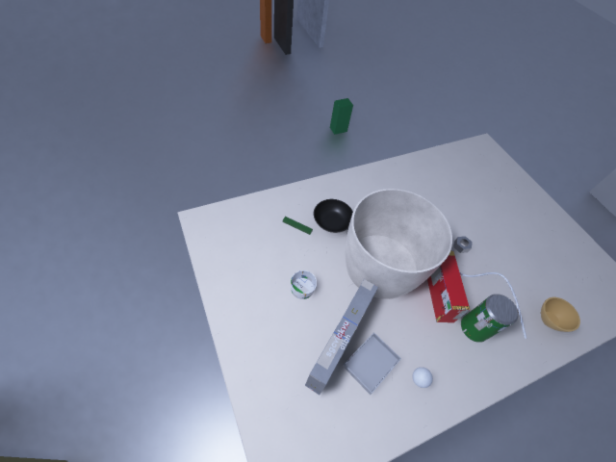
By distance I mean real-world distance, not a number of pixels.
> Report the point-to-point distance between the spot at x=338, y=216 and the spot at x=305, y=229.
10 cm
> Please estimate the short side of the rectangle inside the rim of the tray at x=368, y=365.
7 cm
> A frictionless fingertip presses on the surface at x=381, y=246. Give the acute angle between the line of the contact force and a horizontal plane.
90 deg
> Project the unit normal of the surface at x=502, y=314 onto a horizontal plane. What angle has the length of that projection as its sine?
0 deg
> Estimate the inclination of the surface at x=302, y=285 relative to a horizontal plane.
0 deg
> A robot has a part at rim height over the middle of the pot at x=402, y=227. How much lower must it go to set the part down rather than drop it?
16 cm
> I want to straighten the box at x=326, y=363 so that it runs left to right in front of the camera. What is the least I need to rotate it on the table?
59 deg
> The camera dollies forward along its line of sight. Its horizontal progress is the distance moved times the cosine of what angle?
55 deg
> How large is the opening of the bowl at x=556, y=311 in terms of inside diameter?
8 cm
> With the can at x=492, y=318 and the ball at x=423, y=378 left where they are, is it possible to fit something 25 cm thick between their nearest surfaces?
no
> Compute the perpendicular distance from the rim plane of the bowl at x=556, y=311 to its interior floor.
4 cm
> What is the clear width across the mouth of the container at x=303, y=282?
6 cm
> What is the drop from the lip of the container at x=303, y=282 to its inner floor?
3 cm
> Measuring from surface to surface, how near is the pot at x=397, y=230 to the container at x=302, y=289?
8 cm
